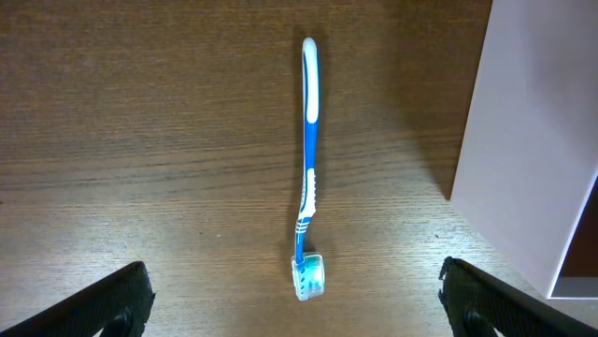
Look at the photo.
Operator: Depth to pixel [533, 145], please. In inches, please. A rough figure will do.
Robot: Around 6 in
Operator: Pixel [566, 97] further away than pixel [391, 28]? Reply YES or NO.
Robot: NO
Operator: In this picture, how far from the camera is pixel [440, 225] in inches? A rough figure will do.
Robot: Around 9 in
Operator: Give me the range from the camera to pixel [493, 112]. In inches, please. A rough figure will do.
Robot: Around 7 in
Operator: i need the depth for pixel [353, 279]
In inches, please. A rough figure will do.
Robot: Around 10 in
